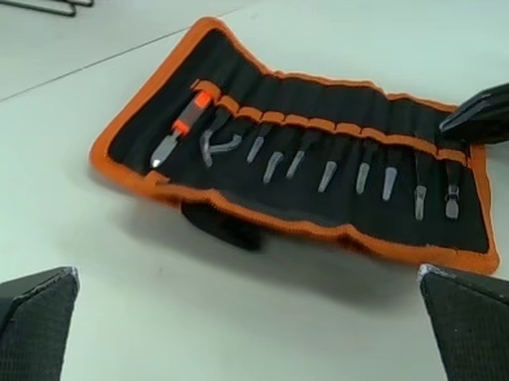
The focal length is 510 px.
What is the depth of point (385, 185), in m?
0.263
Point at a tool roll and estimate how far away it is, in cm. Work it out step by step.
Location: (253, 149)
Endpoints: (134, 98), (491, 230)
Span in pixels = √((491 − 134)² + (230 − 98)²) = 381 px
Actual span ≈ 20.7 cm
Distance from the camera = focal length × actual span ÷ span in pixels = 510 × 20.7 ÷ 381 = 27.7 cm
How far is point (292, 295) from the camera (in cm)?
22.5
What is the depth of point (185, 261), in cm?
23.8
